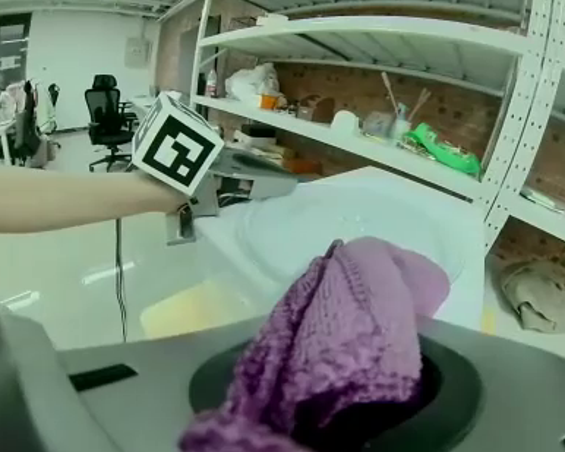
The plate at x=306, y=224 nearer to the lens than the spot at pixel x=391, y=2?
yes

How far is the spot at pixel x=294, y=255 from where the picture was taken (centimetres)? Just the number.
20.7

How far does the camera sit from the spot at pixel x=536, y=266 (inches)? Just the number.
20.2

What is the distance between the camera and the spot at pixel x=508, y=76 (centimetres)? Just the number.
42.8

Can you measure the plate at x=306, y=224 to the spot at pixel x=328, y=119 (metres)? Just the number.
0.885

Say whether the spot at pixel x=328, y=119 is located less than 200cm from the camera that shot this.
yes

